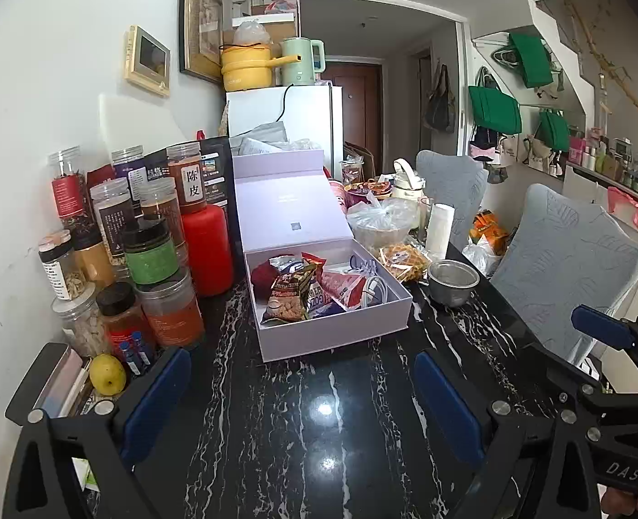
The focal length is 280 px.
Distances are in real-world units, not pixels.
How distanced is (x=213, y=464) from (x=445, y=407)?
25.6 centimetres

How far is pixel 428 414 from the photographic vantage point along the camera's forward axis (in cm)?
27.3

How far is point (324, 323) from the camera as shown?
1.157 ft

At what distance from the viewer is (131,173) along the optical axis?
1.196 ft

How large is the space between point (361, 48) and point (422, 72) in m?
0.842

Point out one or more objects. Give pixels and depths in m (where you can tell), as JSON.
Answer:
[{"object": "round steel bowl", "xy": [452, 281]}, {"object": "smooth red bottle", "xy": [207, 253], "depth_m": 0.443}, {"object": "lilac box", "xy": [329, 319], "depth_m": 0.353}, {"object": "white label", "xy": [193, 185], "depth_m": 0.414}, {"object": "green label", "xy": [151, 260], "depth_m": 0.301}]

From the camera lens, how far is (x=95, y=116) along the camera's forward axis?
1.137ft

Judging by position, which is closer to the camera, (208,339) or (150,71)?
(208,339)

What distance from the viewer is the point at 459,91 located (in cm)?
165.1

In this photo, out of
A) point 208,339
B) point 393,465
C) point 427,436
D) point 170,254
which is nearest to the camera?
point 393,465

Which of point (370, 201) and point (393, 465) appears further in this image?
point (370, 201)

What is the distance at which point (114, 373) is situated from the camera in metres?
0.264

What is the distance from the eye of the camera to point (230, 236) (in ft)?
1.921

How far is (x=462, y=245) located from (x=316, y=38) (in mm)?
2973

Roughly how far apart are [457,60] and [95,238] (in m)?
2.374

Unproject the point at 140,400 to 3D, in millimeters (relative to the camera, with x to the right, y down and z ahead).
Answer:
(-56, 45, 67)

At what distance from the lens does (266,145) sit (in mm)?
721

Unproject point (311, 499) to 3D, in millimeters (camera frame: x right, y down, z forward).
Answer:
(-2, 223, 190)
